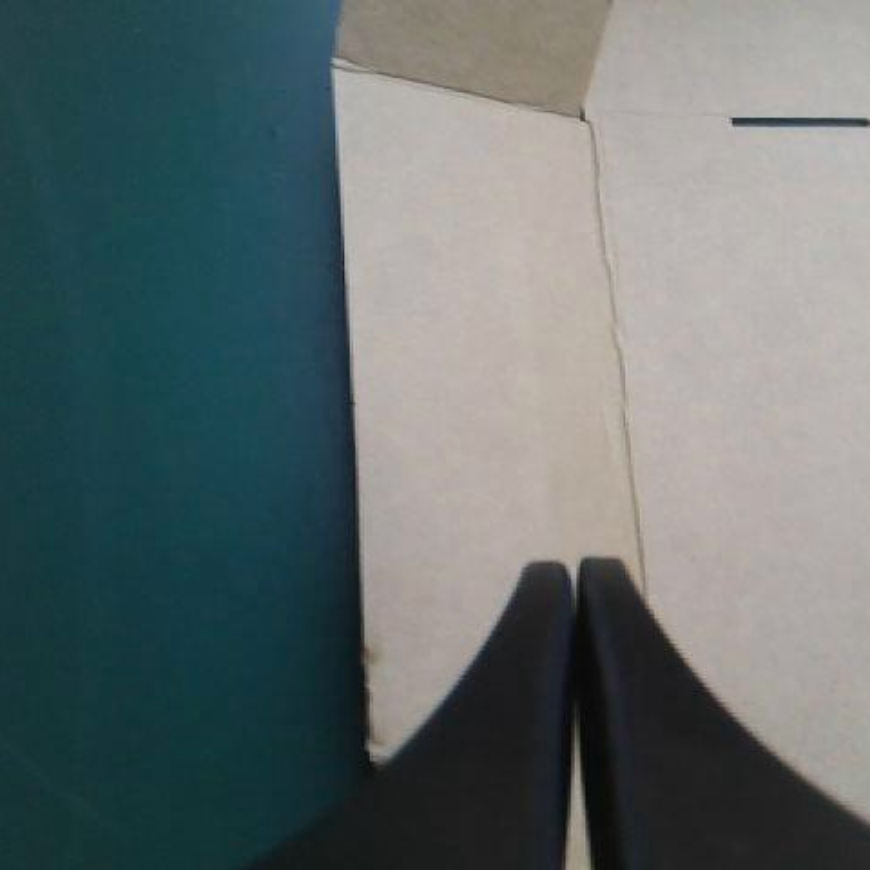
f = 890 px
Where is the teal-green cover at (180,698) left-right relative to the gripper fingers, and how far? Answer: Left by 11.9 cm.
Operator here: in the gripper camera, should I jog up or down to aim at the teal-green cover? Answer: Down.
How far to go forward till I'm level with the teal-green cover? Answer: 12.5 cm.
